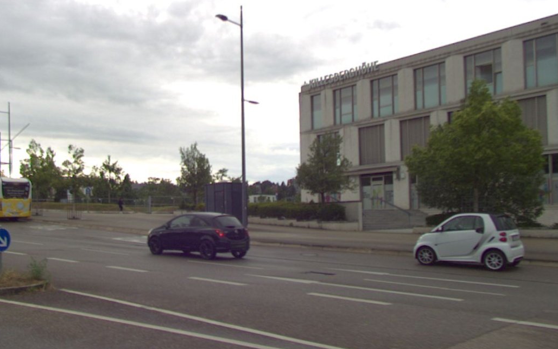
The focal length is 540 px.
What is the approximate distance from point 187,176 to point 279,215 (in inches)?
427

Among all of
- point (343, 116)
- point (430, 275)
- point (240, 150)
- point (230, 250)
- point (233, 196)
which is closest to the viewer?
point (430, 275)

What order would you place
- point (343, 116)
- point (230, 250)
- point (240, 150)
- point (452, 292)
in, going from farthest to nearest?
point (343, 116)
point (240, 150)
point (230, 250)
point (452, 292)

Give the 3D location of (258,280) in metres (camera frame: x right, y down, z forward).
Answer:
(-0.47, 2.28, 11.99)

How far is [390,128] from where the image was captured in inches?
1905

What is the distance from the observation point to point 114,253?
19.3 metres

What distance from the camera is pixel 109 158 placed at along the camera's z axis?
211ft

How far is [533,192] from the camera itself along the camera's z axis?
27.7 meters

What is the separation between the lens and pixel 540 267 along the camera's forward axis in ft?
55.0

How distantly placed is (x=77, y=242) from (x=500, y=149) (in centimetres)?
1823

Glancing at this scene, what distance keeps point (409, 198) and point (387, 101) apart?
8578mm

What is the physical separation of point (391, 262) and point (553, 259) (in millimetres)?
4590

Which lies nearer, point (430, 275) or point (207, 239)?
point (430, 275)

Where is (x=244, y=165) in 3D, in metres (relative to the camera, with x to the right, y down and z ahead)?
(-1.61, -0.39, 24.59)

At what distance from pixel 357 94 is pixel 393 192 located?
9.42 meters

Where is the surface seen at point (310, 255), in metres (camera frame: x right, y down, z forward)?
(1.13, 2.90, 20.30)

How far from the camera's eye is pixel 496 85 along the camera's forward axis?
140 ft

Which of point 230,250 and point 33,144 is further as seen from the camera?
point 33,144

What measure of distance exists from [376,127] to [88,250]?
34.0 metres

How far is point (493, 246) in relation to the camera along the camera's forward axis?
613 inches

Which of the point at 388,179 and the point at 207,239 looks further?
the point at 388,179

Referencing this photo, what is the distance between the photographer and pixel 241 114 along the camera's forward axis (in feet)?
81.1

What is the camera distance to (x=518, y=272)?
16.0 m
